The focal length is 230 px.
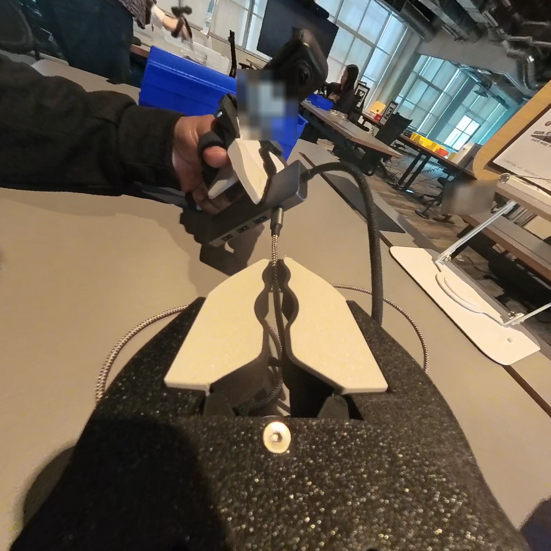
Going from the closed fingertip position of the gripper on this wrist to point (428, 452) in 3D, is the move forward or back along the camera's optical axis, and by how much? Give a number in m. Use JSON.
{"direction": "back", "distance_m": 0.093}

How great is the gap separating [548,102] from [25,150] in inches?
26.72

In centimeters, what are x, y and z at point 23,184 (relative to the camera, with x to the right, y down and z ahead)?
(-25.2, -9.1, 23.1)

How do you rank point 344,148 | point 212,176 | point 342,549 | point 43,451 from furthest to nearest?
point 344,148 > point 212,176 > point 43,451 > point 342,549

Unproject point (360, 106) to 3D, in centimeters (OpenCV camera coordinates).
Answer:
(156.6, -310.8, 425.5)

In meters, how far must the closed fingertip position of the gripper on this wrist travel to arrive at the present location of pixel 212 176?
0.141

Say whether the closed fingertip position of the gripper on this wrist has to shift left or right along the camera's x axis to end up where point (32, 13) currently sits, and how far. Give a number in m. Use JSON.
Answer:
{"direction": "left", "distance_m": 1.054}

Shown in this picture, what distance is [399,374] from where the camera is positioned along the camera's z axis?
65mm

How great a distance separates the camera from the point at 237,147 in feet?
0.596

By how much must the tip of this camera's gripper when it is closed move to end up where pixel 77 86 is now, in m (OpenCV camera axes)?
(-0.205, -0.186, 0.097)

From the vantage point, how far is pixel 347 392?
6.1 centimetres

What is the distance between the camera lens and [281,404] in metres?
0.167

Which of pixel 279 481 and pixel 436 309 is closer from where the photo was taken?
pixel 279 481

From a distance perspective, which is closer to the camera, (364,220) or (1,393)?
(1,393)

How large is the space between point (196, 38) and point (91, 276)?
7.570 ft

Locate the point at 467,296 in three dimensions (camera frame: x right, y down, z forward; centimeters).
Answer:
(30.8, 3.3, 37.0)

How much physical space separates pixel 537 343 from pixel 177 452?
529 millimetres

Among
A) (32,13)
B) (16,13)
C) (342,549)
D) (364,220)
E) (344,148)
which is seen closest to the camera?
(342,549)

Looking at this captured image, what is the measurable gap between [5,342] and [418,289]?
437mm

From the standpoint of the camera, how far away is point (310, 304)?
0.090 metres

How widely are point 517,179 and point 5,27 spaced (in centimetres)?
67.6

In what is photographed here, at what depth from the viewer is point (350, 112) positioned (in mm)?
3615

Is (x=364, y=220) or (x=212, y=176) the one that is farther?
(x=364, y=220)

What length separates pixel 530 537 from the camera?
16.2 centimetres

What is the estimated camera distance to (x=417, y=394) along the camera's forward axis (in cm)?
6.0

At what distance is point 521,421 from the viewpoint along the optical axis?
23.6 cm

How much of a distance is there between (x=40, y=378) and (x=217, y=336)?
5.25 inches
